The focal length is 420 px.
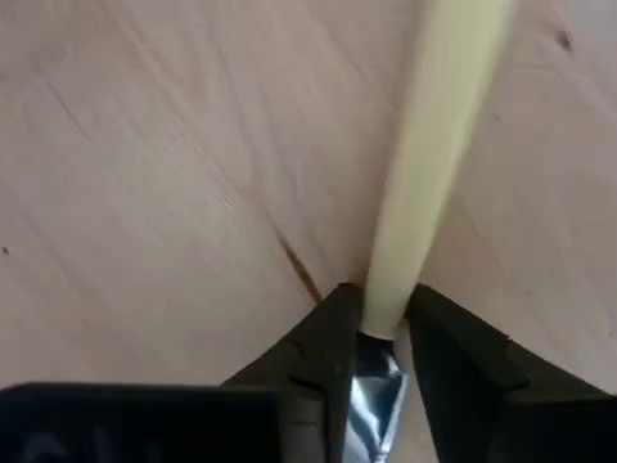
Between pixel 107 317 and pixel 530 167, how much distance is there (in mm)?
112

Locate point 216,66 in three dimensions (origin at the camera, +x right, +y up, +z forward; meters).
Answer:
(-0.022, 0.040, 0.102)

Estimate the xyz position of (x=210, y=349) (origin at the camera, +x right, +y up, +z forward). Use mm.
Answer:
(-25, -30, 108)

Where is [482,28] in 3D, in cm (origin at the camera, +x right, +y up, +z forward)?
(3.4, 4.0, 8.0)

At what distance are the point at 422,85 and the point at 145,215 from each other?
0.07 metres

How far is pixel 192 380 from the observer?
10.9 centimetres

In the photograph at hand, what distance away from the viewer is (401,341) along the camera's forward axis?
9.9 cm

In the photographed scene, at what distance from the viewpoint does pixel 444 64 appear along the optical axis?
0.08m

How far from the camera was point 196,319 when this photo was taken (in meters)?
0.11

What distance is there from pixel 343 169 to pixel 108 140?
0.193 feet

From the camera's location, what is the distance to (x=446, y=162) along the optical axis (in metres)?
0.09

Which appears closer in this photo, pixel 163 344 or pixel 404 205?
pixel 404 205

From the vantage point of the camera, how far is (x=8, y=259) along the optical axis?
11.1 centimetres

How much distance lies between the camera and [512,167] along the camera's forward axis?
0.10m

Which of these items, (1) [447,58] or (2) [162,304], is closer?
(1) [447,58]

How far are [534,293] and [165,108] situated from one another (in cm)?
10.1

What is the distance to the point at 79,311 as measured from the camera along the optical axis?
4.35 inches

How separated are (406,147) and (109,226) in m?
0.08

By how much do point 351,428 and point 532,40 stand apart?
0.10 meters

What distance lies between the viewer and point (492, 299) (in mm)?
100
